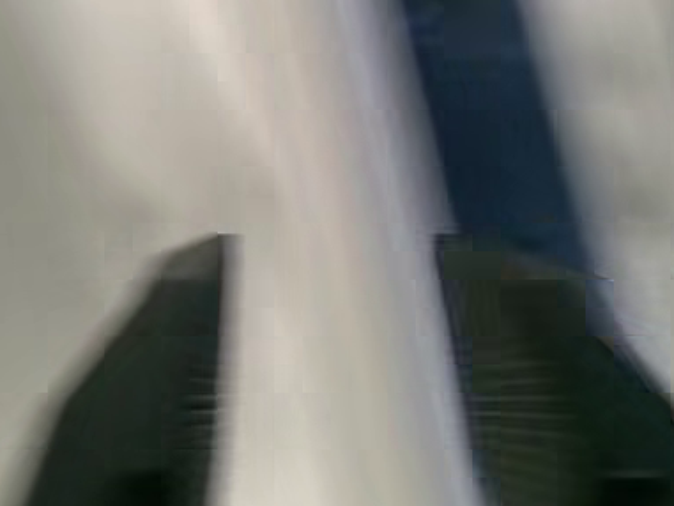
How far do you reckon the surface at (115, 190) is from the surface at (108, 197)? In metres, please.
approximately 0.002 m
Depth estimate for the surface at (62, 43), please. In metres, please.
approximately 0.133 m
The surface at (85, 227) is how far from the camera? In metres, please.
approximately 0.128 m
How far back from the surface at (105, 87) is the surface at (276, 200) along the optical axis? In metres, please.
approximately 0.027 m
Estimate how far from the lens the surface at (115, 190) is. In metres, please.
approximately 0.134 m
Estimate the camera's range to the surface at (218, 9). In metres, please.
approximately 0.165 m
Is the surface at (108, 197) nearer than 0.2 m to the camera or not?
yes
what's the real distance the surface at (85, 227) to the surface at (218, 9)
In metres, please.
approximately 0.069 m
